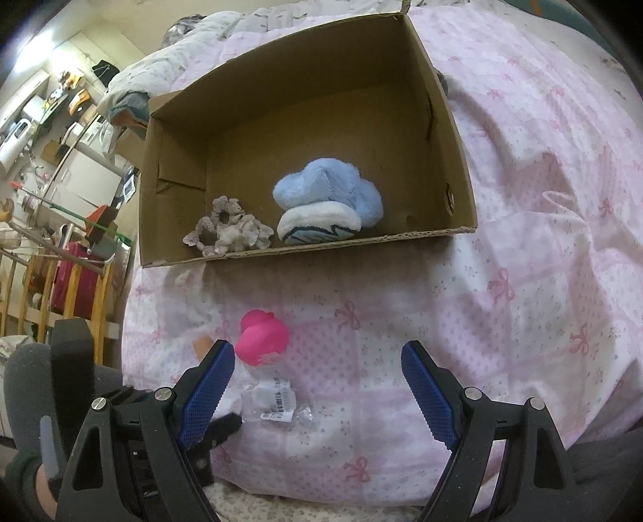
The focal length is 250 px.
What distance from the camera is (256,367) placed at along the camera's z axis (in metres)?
0.21

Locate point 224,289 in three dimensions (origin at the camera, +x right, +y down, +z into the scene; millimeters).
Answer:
(-100, 12, 246)

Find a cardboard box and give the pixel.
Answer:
(306, 251)

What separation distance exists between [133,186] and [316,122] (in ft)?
7.53

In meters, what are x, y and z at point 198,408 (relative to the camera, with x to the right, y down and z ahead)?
(-0.043, 0.046, 0.071)

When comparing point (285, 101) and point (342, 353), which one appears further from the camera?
point (285, 101)

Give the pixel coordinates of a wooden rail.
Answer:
(72, 289)

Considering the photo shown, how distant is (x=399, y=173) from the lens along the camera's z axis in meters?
0.20

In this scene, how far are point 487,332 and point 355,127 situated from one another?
0.718 ft

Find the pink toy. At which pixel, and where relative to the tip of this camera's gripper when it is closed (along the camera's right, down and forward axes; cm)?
[263,337], offset (-4.4, 0.9, 5.2)

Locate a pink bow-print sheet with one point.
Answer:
[543, 241]

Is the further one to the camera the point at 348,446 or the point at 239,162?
the point at 239,162

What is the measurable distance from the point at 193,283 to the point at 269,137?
191 millimetres

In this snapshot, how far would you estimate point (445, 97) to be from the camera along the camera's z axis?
0.10 metres

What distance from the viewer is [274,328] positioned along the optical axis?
189 millimetres

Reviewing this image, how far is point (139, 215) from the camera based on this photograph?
193 millimetres

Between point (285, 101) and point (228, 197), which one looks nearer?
point (285, 101)

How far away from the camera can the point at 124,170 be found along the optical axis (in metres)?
1.85

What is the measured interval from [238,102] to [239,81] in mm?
37

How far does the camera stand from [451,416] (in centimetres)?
6.2

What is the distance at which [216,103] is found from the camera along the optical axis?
0.20m

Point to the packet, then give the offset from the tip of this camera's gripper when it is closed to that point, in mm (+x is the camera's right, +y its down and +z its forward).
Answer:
[277, 400], offset (-34, 60, 48)
